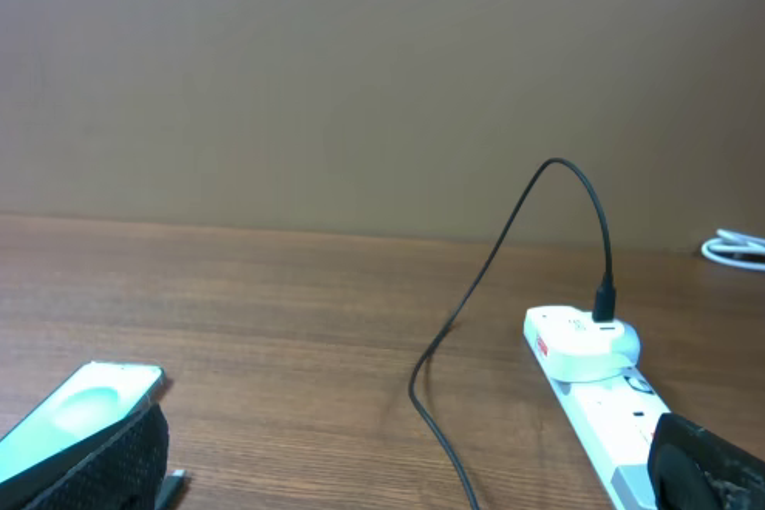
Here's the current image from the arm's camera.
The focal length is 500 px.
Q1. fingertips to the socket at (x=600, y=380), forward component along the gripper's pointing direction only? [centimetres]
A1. Roughly 21.3cm.

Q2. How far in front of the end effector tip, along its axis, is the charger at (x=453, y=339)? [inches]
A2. 11.9in in the pointing direction.

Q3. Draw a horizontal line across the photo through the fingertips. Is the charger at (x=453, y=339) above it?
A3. Yes.

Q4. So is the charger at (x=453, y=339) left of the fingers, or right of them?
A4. right

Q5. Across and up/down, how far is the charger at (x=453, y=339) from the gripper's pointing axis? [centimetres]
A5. Go 3.7cm right and 18.4cm down.

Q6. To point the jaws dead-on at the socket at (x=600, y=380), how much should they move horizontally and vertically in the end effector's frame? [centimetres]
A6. The gripper should go 13.4cm right and 15.8cm down.

